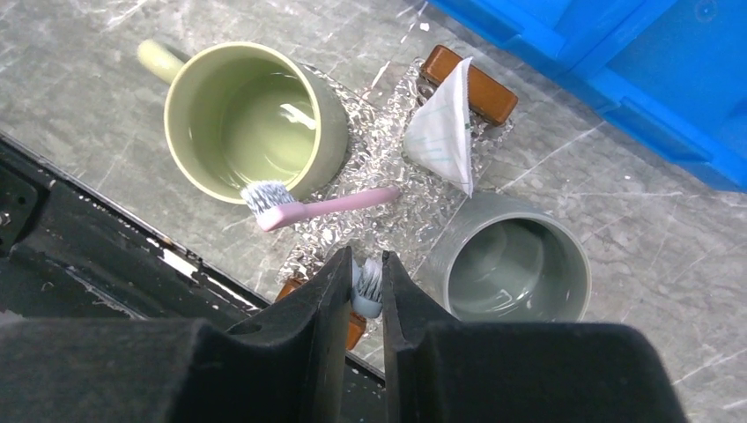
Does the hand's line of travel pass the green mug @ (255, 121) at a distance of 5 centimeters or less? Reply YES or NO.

NO.

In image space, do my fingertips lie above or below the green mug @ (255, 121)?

In the image, the fingertips are below the green mug @ (255, 121).

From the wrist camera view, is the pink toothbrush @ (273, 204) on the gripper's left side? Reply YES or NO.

YES.

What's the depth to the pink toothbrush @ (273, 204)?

The pink toothbrush @ (273, 204) sits about 12.8 centimeters away.

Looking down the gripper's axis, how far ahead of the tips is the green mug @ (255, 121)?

About 16.5 centimeters along the axis.

